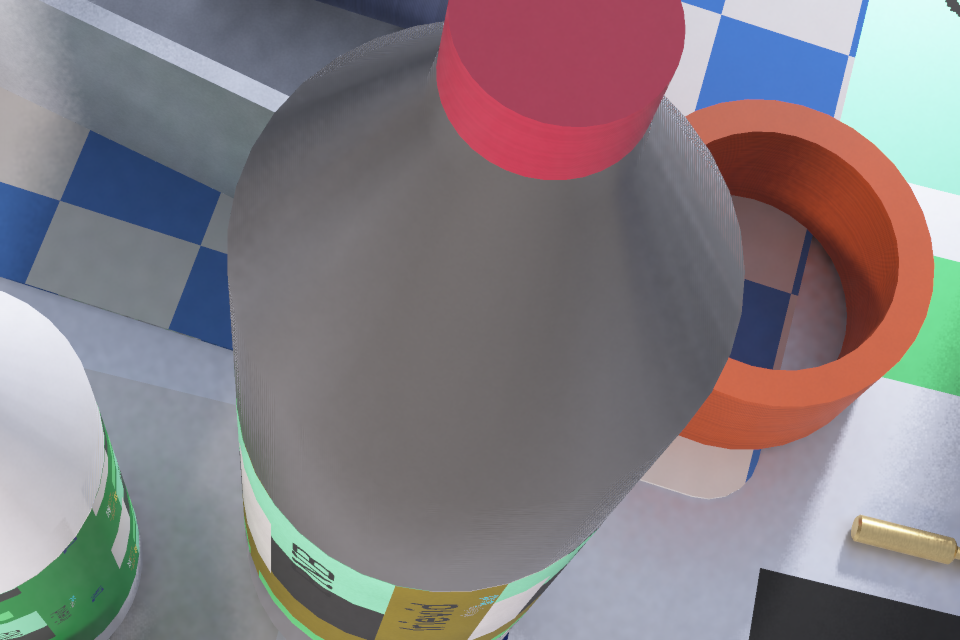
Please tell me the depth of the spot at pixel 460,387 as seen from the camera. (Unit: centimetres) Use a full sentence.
The estimated depth of the spot at pixel 460,387 from the camera is 24.9 centimetres.
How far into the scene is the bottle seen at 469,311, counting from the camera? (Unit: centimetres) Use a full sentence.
In camera coordinates, the bottle seen at 469,311 has a depth of 23.9 centimetres.
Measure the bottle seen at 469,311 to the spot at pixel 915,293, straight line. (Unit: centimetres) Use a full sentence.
The bottle seen at 469,311 and the spot at pixel 915,293 sit about 28.5 centimetres from each other.
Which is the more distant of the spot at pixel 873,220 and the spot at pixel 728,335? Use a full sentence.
Given the spot at pixel 873,220 and the spot at pixel 728,335, the farther one from the lens is the spot at pixel 873,220.
